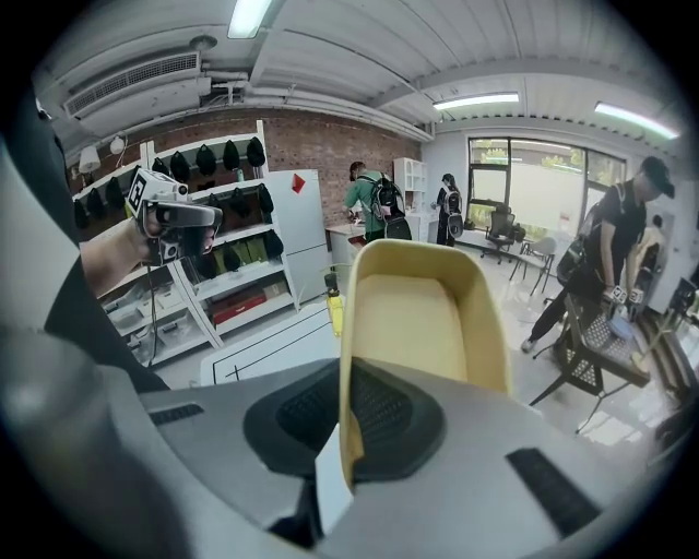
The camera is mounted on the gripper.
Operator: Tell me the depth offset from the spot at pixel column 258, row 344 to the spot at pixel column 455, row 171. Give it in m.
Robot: 2.5 m
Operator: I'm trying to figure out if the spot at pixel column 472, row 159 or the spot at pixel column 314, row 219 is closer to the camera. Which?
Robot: the spot at pixel column 314, row 219
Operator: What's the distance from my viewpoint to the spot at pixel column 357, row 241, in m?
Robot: 2.4 m
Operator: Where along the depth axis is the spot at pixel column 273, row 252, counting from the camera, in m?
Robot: 1.5 m
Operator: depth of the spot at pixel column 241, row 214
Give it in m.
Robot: 1.3 m
